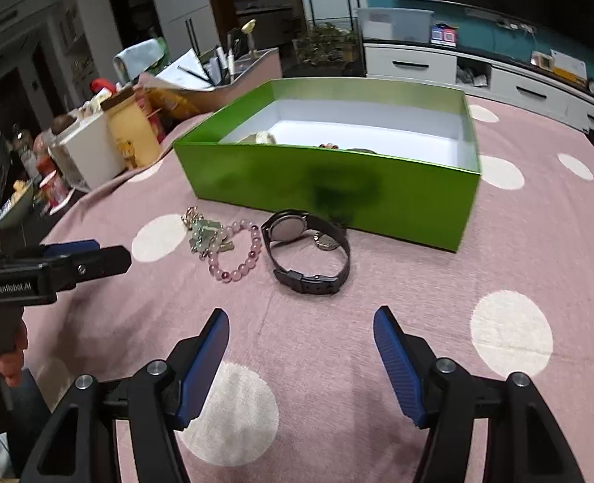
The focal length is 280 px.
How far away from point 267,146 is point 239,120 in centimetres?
16.5

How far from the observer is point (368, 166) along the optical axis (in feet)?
0.576

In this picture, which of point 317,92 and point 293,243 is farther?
point 317,92

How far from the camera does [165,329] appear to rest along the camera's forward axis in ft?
0.622

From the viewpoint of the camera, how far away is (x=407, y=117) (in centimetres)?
31.7

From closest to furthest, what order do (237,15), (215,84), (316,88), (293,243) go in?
(293,243) < (316,88) < (215,84) < (237,15)

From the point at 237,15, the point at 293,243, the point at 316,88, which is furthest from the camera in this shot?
the point at 237,15

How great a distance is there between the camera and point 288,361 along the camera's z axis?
16.1 centimetres

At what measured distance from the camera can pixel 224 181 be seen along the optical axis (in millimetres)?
256

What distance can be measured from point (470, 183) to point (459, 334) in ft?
0.319

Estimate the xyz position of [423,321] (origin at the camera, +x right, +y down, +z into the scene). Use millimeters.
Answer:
(83, 53, 162)

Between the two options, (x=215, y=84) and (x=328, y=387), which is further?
(x=215, y=84)

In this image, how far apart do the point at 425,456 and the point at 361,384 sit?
0.104 m

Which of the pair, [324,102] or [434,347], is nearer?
[434,347]

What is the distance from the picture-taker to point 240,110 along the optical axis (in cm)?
32.8

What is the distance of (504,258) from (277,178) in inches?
7.93

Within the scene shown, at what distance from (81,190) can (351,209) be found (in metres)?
0.531

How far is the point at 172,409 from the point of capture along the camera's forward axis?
0.201 feet

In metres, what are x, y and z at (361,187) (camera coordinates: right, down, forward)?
(0.046, -0.039, 0.191)

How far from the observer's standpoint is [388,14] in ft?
3.946

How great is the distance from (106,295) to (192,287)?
0.105 meters

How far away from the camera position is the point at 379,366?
0.148 metres

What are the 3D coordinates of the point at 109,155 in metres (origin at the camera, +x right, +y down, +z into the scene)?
(-0.337, -0.153, 0.394)
